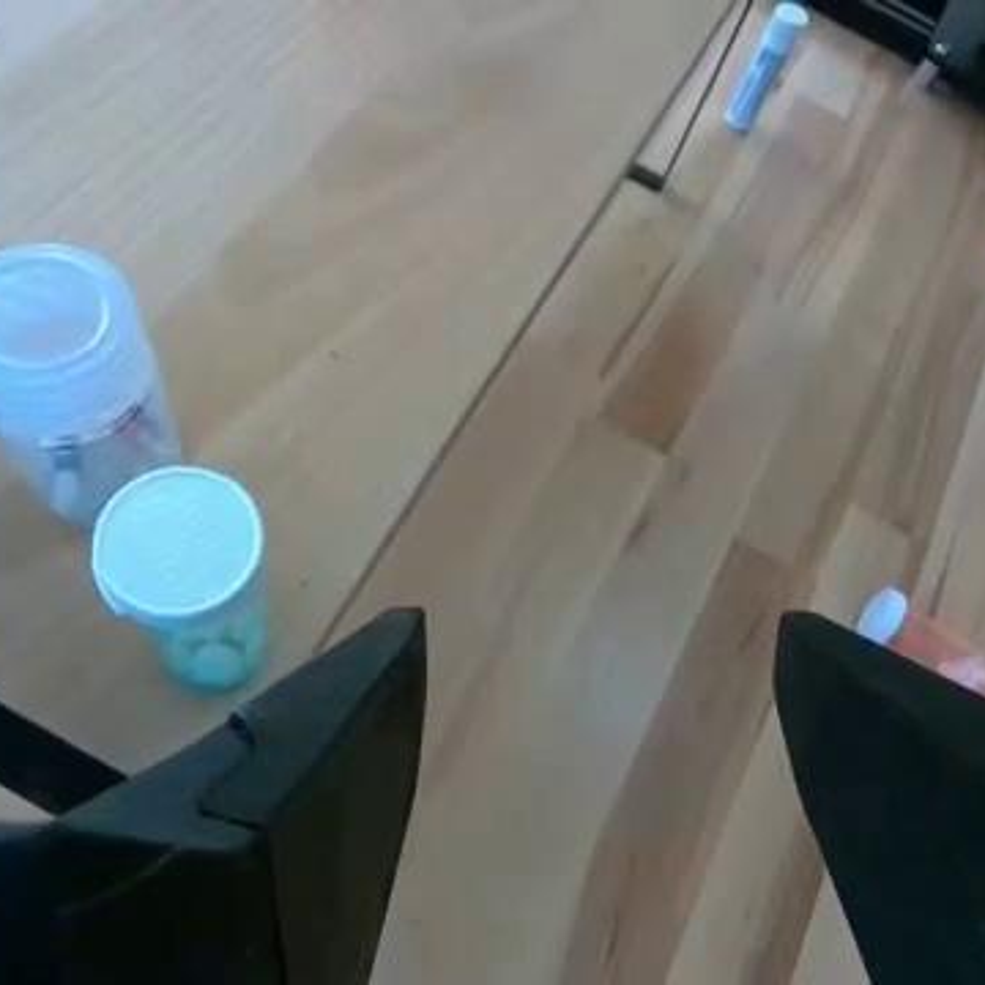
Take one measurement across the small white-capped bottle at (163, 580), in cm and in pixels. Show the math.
Actual span ~ 2.6 cm
Endpoints: (94, 580), (266, 580)
Span in pixels = 266 - 94 = 172 px
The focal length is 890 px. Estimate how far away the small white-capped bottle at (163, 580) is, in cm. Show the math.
Depth = focal length * actual span / span in pixels = 890 * 2.6 / 172 = 13.5 cm
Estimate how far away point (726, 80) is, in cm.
53.9
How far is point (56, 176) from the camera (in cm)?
23.9
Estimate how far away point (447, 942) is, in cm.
31.1
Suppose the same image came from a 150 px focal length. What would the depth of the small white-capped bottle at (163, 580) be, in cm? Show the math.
Depth = focal length * actual span / span in pixels = 150 * 2.6 / 172 = 2.3 cm
